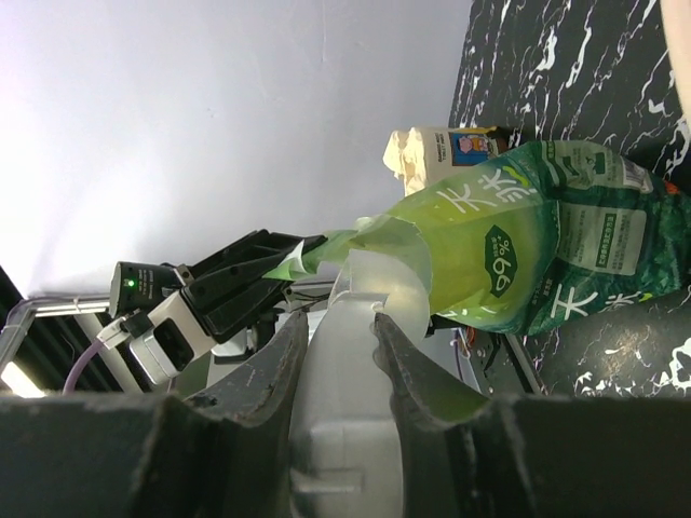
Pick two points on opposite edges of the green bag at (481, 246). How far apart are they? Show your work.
Physical size ≈ 12.5 cm
Endpoints: (459, 173), (508, 332)
Size in the image = √((508 - 459)² + (332 - 173)²) = 166 px
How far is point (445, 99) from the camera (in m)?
0.734
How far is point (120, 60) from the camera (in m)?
0.652
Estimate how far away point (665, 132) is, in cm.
29.8
